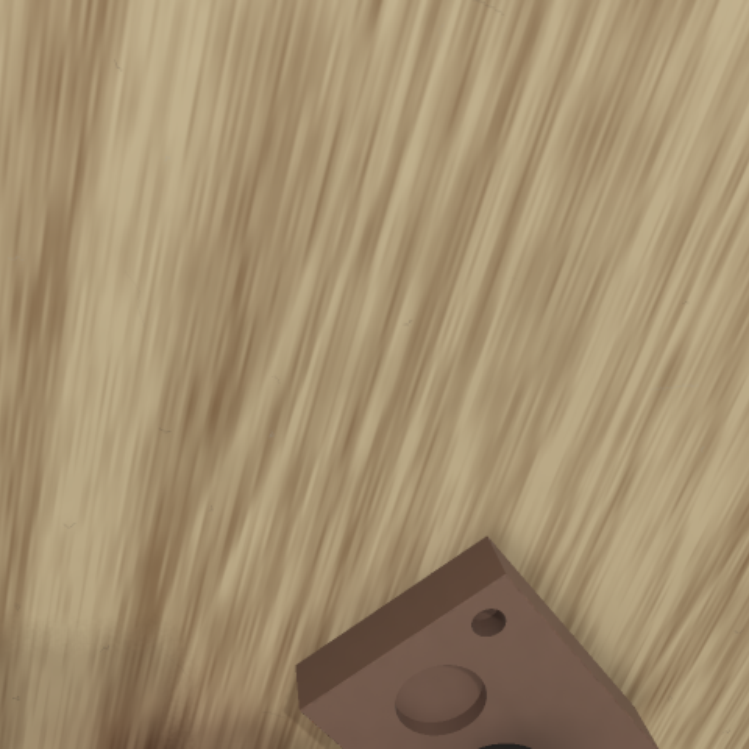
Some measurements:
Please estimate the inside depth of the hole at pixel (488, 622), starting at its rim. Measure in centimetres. 0.7
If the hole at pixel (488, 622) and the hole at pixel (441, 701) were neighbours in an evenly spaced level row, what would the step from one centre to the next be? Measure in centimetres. 3.2
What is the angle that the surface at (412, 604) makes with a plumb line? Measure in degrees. 0
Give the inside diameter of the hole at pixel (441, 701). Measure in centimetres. 2.9
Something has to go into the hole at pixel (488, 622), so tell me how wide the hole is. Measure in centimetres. 1.0
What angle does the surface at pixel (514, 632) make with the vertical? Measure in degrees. 90
